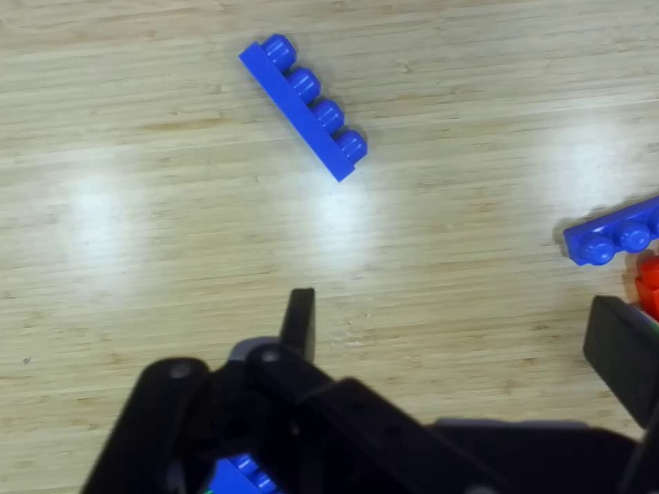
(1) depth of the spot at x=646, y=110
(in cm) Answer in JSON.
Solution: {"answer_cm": 42.6}
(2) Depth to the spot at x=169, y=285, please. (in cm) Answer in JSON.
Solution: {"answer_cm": 49.5}
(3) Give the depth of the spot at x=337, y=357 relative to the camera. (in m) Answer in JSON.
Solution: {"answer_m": 0.515}
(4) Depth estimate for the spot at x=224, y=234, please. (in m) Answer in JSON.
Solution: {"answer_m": 0.477}
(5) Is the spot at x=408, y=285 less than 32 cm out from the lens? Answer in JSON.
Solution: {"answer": false}
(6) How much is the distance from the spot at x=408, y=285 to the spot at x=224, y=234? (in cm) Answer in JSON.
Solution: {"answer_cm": 18.2}
